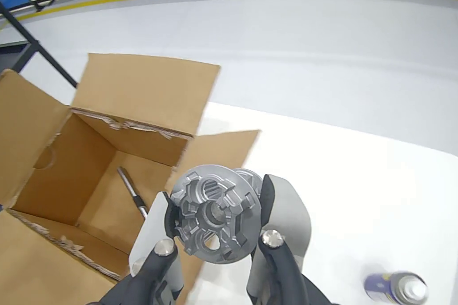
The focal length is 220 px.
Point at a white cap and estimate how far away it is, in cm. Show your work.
Location: (415, 290)
Edges: (403, 289), (427, 289)
Size in the image = 427 - 403 = 24 px
Real size: about 2.6 cm
Distance = focal length * real size / size in the image = 220 * 2.6 / 24 = 23.8 cm
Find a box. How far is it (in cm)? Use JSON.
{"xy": [59, 242], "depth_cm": 32.4}
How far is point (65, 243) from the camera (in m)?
0.34
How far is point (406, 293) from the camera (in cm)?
24.8
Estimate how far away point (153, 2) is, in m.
1.91
